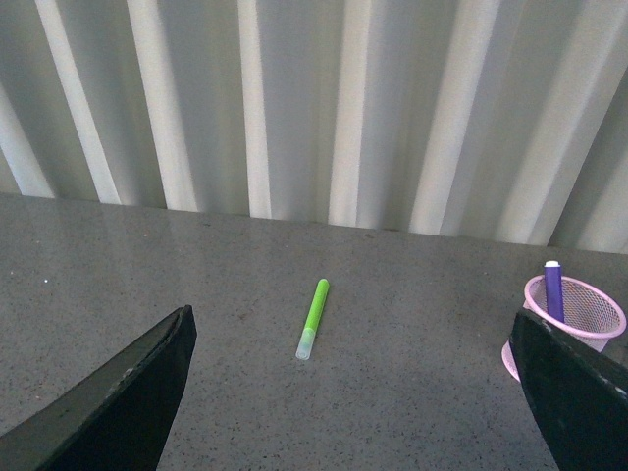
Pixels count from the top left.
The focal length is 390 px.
[INFO] the purple pen near (x=553, y=291) side relative to gripper (left/right): Right
[INFO] forward gap from the fingertips along the gripper's axis to the purple pen near (x=553, y=291): 250 mm
[INFO] gripper advance to level with the cup near (x=584, y=312): 251 mm
[INFO] sideways move to the cup near (x=584, y=312): Right 287 mm
